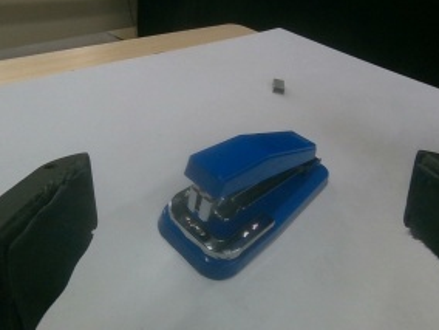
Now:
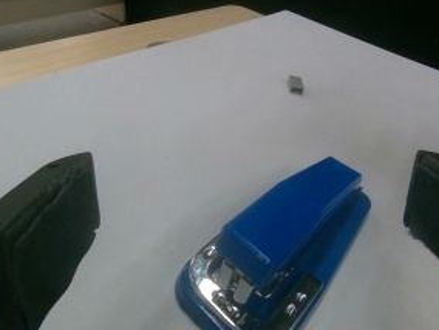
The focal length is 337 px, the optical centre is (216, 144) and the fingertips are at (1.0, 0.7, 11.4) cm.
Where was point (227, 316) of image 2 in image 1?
[194, 233]
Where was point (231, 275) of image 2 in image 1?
[196, 198]
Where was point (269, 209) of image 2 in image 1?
[227, 149]
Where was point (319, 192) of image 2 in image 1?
[270, 145]
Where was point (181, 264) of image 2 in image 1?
[163, 205]
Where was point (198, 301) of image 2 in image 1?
[173, 225]
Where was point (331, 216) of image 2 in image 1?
[289, 175]
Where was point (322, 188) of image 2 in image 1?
[274, 144]
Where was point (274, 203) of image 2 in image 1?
[231, 146]
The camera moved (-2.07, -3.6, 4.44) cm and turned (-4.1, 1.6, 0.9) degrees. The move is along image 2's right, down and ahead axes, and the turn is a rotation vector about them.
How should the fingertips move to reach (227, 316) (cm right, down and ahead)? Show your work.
In image 1: (194, 233)
Lens distortion: small
Without the rotation = (194, 233) rotated by (4.1, -1.6, -0.9) degrees = (186, 208)
Parallax in y = 208 - 316 = -108 px
Pixels from centre = 208 - 144 = 64 px
Depth = (focal length * move down - pixels from centre * move ahead) / parallax = (337 * (-3.6) - 64 * 4.44) / (-108) = (-1213.2 - 284.16) / (-108) = -1497.36 / (-108) = 13.9 cm
Right of the camera = (x - centre x) * depth / focal length = (227 - 216) * 13.9 / 337 = 0.5 cm
Down from the camera = (y - centre y) * depth / focal length = (316 - 144) * 13.9 / 337 = 7.1 cm
Offset = (right, down, depth) - fingertips = (0.5, 7.1, 13.9) - (1.0, 0.7, 11.4) = (-0.5, 6.4, 2.5) cm
Would the fingertips close on that exact spot? no
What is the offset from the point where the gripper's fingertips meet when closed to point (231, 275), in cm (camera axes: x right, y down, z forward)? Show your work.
In image 1: (196, 198)
Lens distortion: small
Without the rotation = (196, 198) rotated by (4.1, -1.6, -0.9) degrees = (187, 174)
Parallax in y = 174 - 275 = -101 px
Pixels from centre = 174 - 144 = 30 px
Depth = (focal length * move down - pixels from centre * move ahead) / parallax = (337 * (-3.6) - 30 * 4.44) / (-101) = (-1213.2 - 133.2) / (-101) = -1346.4 / (-101) = 13.3 cm
Right of the camera = (x - centre x) * depth / focal length = (231 - 216) * 13.3 / 337 = 0.6 cm
Down from the camera = (y - centre y) * depth / focal length = (275 - 144) * 13.3 / 337 = 5.2 cm
Offset = (right, down, depth) - fingertips = (0.6, 5.2, 13.3) - (1.0, 0.7, 11.4) = (-0.4, 4.5, 1.9) cm
Would the fingertips close on that exact spot? no
